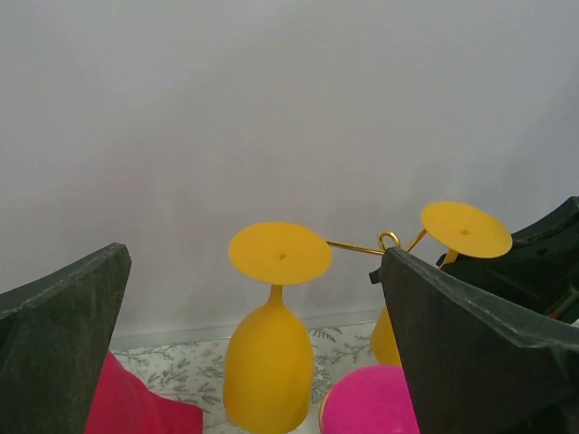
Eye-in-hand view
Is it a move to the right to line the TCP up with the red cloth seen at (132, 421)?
no
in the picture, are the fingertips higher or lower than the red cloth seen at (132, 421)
higher
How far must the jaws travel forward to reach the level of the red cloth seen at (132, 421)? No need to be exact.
about 2cm
